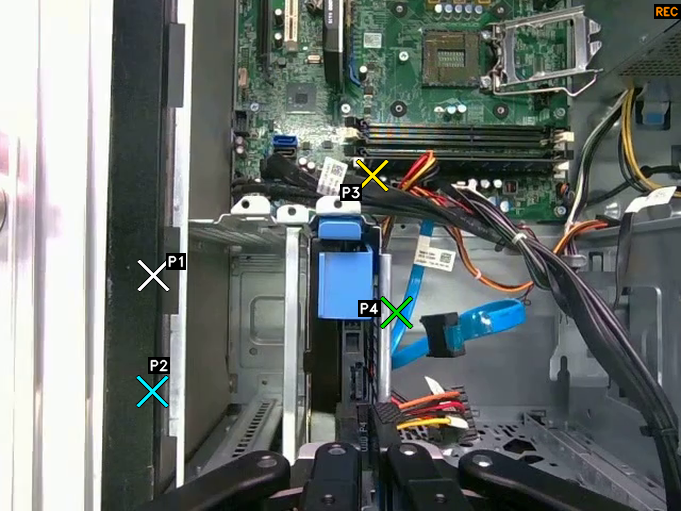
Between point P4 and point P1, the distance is 20 cm.
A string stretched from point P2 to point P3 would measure 21 cm.
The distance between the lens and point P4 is 31 cm.
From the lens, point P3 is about 30 cm away.
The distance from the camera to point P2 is 15 cm.
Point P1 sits 15 cm from the camera.
